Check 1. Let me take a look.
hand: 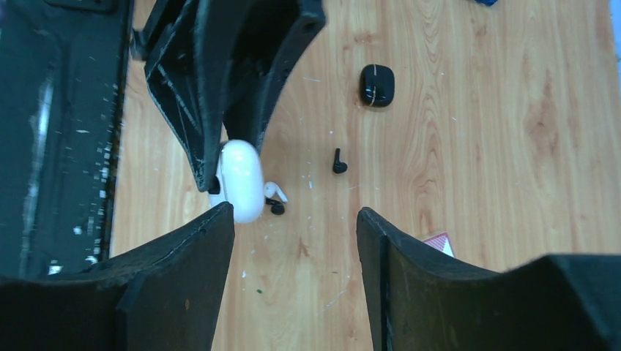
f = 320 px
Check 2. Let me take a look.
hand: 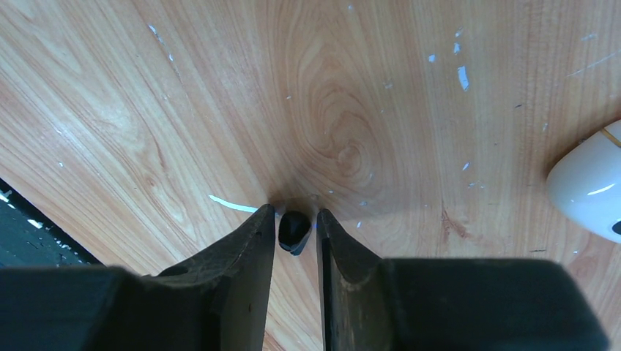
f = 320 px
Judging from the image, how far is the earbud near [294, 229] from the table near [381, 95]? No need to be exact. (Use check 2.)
roughly 7 centimetres
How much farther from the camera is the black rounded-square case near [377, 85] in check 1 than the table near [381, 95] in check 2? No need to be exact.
27 centimetres
